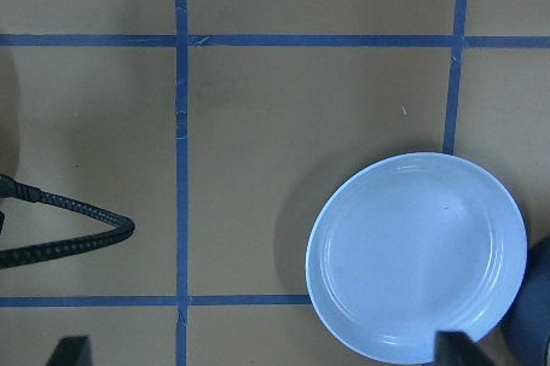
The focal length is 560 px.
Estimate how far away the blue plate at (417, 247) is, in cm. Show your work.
Real span ≈ 19.8 cm
Edges: (312, 303), (518, 210)
Apparent span = √((518 − 312)² + (303 − 210)²) = 226 px
Distance from the camera = focal length × real span ÷ apparent span = 560 × 19.8 ÷ 226 = 49.1 cm
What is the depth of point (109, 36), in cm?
47.7
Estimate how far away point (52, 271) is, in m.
0.518
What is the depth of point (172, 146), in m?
0.498
